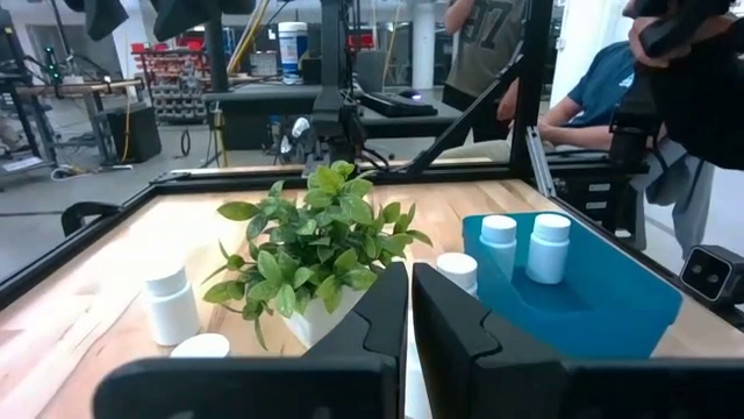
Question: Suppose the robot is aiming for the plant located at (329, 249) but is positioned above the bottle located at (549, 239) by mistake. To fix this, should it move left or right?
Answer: Left

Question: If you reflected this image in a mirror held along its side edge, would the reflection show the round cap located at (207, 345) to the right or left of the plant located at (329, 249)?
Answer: Right

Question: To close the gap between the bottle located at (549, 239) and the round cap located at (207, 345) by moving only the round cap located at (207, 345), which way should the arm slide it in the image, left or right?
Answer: Right

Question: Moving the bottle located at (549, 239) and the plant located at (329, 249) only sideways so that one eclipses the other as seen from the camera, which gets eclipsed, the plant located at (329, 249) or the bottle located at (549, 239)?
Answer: The bottle

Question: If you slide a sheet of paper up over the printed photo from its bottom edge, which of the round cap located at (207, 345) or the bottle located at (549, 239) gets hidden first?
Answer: The round cap

